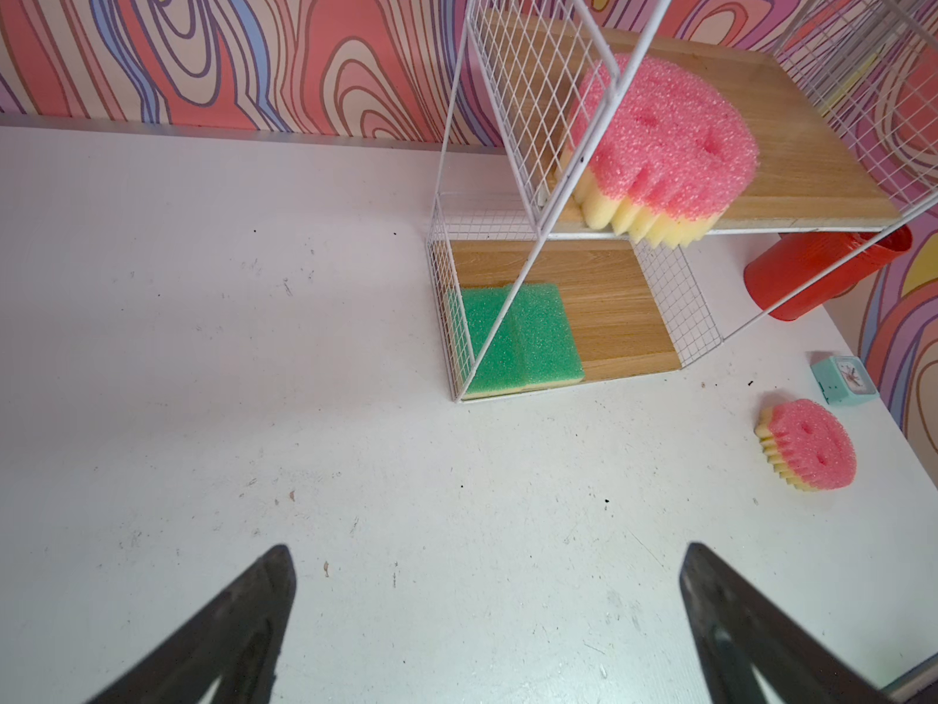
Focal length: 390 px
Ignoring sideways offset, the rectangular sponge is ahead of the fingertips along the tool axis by 30.6 centimetres.
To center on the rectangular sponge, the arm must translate right.
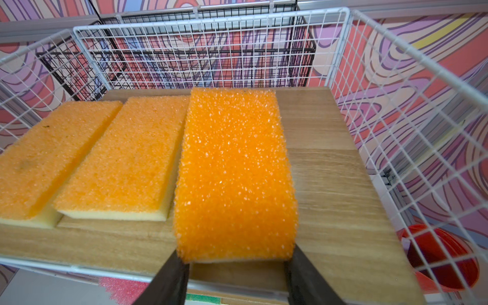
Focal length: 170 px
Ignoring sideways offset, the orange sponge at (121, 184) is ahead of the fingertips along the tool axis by 2.8 centimetres.
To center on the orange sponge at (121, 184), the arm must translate left.
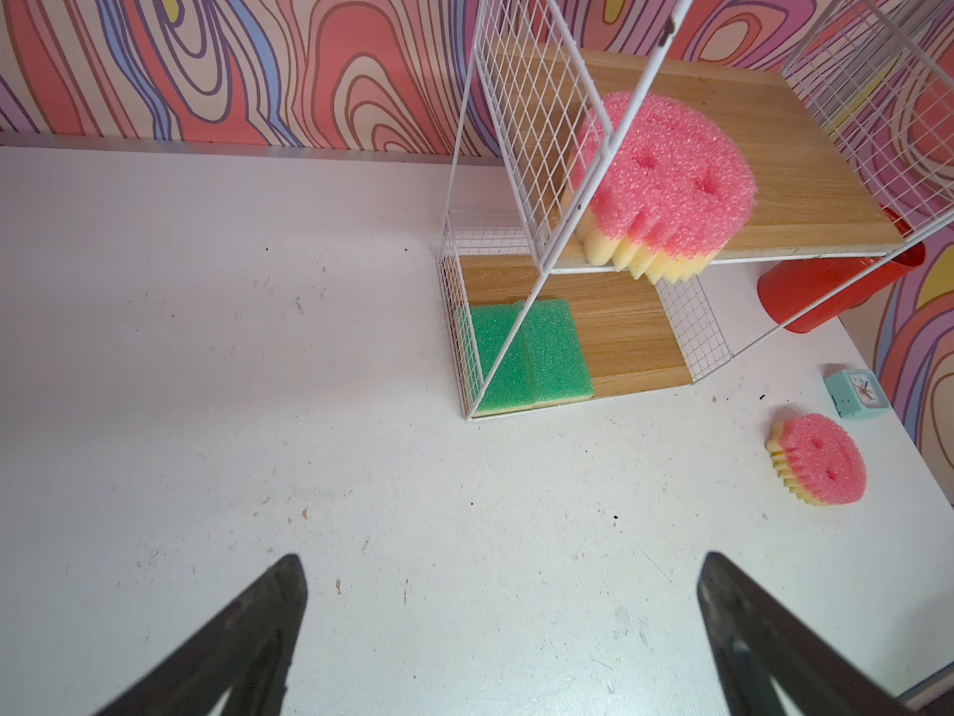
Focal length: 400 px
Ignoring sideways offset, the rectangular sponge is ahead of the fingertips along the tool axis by 31.0 centimetres.
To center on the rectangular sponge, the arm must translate right.
